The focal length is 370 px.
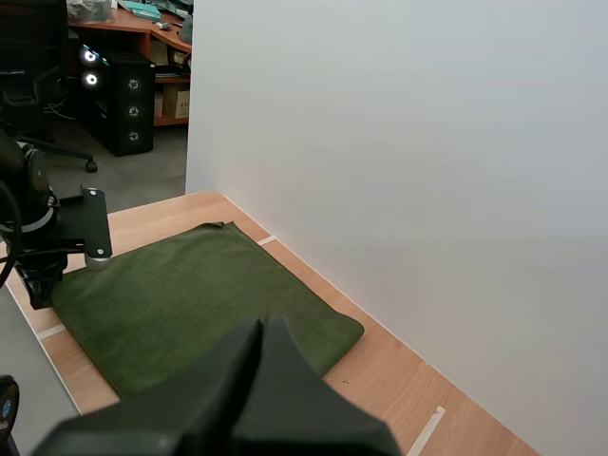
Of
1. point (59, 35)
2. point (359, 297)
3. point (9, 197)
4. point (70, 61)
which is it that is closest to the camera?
point (9, 197)

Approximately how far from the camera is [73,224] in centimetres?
45.4

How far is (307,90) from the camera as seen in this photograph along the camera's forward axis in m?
0.63

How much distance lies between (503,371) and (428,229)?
0.24 meters

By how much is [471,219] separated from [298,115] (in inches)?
13.56

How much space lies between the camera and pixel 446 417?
55.3cm

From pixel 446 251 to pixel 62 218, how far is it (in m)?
0.52

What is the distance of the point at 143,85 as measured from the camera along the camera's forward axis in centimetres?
214.8

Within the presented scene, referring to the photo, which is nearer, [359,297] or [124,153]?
[359,297]

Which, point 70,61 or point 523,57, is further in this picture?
point 70,61

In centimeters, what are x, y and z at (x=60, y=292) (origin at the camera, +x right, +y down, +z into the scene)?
(-37.1, 9.2, 54.6)

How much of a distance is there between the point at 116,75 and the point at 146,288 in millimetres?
1865

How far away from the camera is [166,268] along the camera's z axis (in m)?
0.64

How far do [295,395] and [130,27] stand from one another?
2.54 meters

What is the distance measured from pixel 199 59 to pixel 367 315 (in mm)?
640

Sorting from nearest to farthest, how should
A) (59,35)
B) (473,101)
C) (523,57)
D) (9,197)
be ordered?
(9,197) → (523,57) → (473,101) → (59,35)

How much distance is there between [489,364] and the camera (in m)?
0.56

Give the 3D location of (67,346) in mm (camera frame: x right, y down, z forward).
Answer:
(-321, 154, 487)

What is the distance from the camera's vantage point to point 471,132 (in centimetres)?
47.7

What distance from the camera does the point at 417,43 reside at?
48.8 centimetres

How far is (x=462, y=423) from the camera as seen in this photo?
552 millimetres

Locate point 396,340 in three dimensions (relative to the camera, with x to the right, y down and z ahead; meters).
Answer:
(0.157, 0.195, 0.654)

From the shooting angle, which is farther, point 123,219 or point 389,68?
point 123,219
